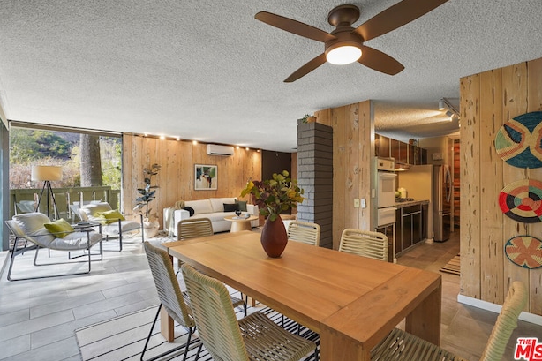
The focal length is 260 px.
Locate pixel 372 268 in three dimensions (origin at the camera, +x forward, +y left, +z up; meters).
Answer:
(1.59, -0.63, -0.54)

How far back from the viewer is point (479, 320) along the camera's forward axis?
7.85 feet

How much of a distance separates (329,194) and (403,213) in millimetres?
1602

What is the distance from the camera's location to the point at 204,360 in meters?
1.88

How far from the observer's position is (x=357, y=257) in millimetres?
1826

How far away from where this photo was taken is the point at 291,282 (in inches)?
53.8

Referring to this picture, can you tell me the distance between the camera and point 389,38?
1.99 m

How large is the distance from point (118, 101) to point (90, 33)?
185 cm

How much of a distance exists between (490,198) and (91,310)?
4.13m

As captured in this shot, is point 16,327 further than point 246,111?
No

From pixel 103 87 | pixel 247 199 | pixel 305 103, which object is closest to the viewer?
pixel 103 87

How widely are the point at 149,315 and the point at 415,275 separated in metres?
2.38

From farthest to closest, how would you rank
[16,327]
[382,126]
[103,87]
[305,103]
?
[382,126] > [305,103] > [103,87] > [16,327]

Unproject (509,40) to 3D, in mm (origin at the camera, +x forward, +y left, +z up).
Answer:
(1984, -1849, 1087)

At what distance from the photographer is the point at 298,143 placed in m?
3.77

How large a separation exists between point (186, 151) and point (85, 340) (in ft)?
17.6

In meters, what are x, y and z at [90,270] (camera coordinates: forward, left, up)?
(3.70, 2.54, -1.27)

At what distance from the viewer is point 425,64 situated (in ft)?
7.98

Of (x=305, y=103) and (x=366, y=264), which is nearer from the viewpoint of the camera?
(x=366, y=264)

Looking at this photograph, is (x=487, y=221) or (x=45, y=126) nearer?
(x=487, y=221)

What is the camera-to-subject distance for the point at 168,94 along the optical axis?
10.8ft

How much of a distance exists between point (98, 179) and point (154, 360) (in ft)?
17.4

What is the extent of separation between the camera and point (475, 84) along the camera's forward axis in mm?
2656
